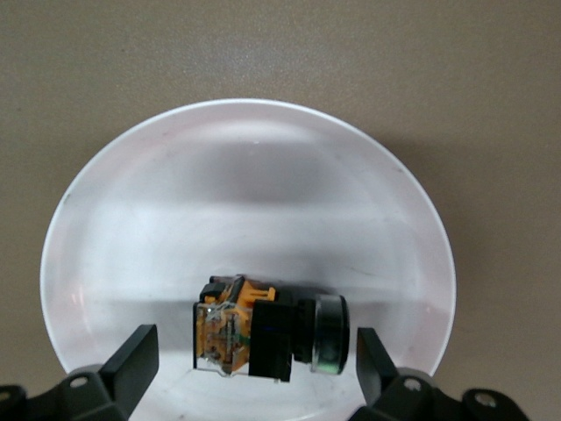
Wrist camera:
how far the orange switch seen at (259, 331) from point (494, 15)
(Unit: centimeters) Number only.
16.4
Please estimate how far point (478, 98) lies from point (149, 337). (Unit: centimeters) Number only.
17.4
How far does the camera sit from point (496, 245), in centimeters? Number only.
16.4
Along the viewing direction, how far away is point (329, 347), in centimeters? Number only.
14.3
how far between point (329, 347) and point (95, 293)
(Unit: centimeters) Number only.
11.3
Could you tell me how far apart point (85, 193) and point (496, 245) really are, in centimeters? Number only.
18.9
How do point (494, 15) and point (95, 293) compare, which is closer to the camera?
point (494, 15)
